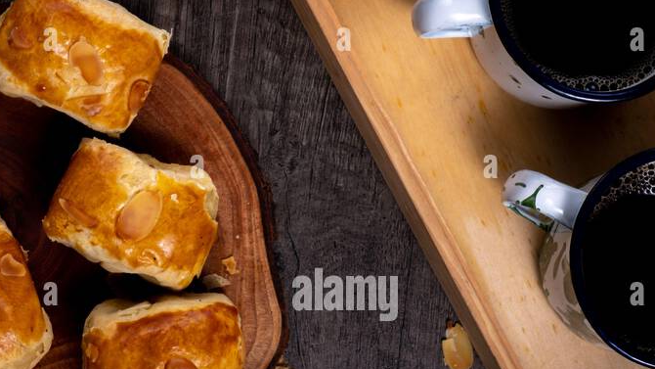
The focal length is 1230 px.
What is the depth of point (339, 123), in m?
0.548
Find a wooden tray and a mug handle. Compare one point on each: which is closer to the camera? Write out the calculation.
Wooden tray: pixel (25, 200), depth: about 51.9 cm
Mug handle: pixel (543, 199), depth: about 46.9 cm
Depths: 46.9 < 51.9
Answer: mug handle
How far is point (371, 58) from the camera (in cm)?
50.7
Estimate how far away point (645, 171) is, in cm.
47.4
